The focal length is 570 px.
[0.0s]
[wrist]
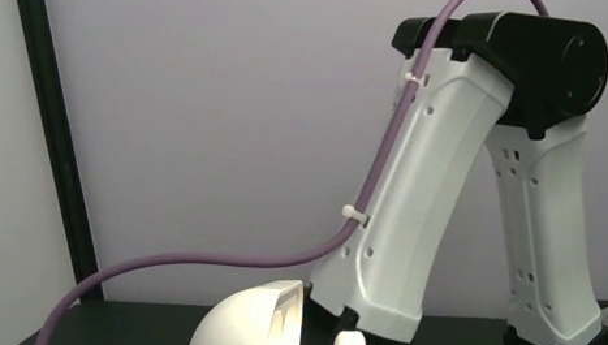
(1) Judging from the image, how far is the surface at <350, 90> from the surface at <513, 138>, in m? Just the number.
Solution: 0.432
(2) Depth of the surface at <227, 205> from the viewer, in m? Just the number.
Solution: 0.920
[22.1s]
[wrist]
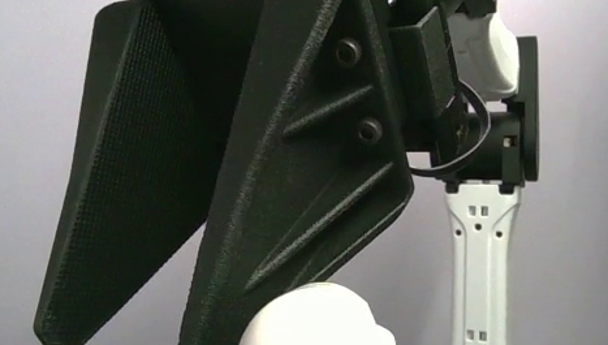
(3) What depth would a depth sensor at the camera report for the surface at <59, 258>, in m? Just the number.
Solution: 0.138
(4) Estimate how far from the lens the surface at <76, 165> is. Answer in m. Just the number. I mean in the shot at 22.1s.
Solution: 0.144
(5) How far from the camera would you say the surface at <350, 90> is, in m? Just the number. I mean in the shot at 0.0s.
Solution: 0.811
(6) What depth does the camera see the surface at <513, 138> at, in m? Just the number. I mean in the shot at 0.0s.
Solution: 0.397
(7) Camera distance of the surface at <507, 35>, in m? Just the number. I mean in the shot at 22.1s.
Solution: 0.428
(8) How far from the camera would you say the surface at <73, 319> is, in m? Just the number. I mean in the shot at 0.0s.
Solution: 0.930
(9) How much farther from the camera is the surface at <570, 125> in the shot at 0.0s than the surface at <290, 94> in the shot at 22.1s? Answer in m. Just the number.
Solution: 0.258
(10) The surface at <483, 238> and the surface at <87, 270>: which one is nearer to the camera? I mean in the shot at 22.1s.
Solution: surface at <87, 270>
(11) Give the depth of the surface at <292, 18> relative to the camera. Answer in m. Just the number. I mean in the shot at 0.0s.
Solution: 0.808
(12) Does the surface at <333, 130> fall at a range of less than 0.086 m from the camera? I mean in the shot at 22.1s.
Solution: no
